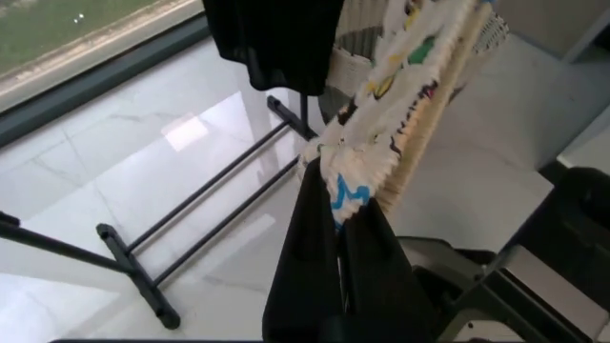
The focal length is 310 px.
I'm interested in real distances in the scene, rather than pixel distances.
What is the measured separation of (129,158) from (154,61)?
19.59 inches

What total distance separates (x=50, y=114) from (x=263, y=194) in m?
0.97

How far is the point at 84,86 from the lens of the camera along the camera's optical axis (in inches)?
52.06

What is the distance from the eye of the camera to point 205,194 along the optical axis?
1.18m

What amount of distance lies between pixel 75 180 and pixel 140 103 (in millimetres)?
419

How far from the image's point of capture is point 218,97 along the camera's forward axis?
1381 mm

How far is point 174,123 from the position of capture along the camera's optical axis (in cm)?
134.1

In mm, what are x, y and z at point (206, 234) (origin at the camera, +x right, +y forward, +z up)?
(-340, 1093, -221)

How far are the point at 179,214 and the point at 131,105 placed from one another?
1.989ft

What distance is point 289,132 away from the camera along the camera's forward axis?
1.27 metres

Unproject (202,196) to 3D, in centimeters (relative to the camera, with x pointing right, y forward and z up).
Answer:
(-37.9, 117.5, -9.3)

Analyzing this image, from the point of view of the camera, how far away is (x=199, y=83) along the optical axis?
1.42 metres

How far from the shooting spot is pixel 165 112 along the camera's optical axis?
1366 millimetres

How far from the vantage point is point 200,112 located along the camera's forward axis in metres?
1.36

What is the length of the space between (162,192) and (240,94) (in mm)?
535

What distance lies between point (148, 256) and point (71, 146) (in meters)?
0.63

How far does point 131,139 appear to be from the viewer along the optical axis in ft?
4.28

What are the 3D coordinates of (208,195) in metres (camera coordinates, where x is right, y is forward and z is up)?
(-0.358, 1.177, -0.090)
